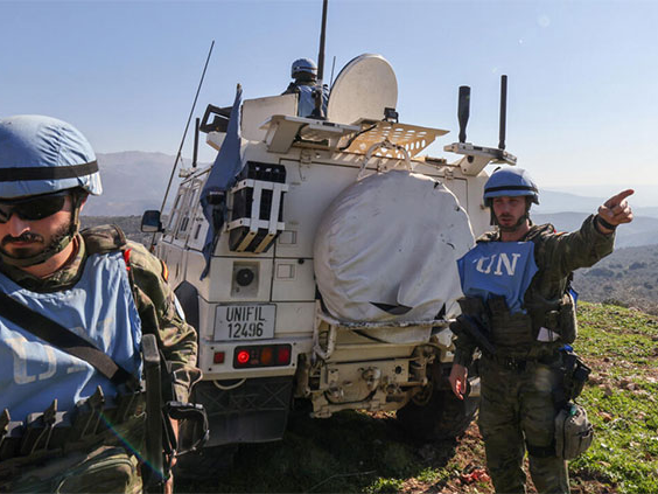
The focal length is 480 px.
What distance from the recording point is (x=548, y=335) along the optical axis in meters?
2.82

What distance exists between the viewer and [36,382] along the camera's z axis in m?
1.41

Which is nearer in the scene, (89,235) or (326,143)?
(89,235)

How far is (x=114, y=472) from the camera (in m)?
1.49

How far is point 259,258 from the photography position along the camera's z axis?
3.34 meters

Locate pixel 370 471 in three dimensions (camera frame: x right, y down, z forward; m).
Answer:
(0.34, 1.84, 3.92)

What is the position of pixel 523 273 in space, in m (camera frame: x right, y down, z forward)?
(1.18, 0.16, 2.92)

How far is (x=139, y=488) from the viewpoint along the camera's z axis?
157cm

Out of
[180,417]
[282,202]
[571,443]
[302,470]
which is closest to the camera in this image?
[180,417]

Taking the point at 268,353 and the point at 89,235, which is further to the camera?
the point at 268,353

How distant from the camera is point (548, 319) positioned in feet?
9.25

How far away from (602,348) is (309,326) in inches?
248

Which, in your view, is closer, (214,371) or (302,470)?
(214,371)

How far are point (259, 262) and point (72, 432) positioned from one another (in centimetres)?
197

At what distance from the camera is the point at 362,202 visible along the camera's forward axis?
3.26 m

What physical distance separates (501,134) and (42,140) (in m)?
3.60

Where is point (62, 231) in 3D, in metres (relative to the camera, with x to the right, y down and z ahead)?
(-0.86, -0.05, 1.52)

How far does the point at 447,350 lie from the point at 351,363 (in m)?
0.78

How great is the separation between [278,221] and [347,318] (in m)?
0.81

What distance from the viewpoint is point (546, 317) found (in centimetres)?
282

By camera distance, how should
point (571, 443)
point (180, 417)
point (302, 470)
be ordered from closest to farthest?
point (180, 417)
point (571, 443)
point (302, 470)

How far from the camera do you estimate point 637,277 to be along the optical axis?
6676 cm

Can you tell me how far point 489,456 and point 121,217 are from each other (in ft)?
113
